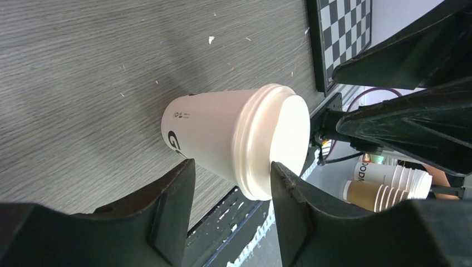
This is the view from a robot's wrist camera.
the cup at x=238, y=130 longest dimension	11.6 cm
the cup at x=238, y=130 width	7.8 cm
camera depth of the cup at x=238, y=130	15.4 cm
estimated 3D distance, the checkerboard at x=343, y=16 to the cup at x=238, y=130	45.1 cm
